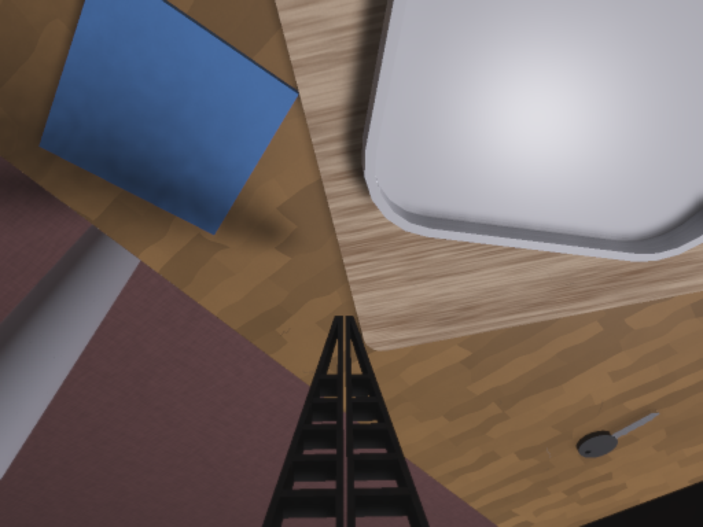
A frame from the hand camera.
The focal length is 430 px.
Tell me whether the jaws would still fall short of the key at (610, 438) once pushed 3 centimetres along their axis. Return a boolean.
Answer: True
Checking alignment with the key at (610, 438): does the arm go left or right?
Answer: Right
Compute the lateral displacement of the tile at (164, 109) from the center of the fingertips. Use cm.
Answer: Left: 6.4 centimetres
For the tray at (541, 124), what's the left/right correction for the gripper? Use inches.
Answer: Right: 3.0 inches
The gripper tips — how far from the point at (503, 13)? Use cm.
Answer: 12.1 centimetres
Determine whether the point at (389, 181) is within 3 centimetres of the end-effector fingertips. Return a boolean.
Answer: False
